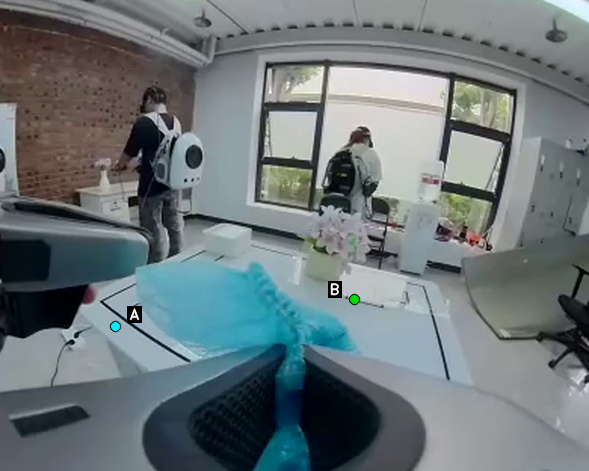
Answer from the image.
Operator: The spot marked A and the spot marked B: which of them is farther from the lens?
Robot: spot marked B
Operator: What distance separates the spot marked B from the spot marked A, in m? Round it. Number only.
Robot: 0.5
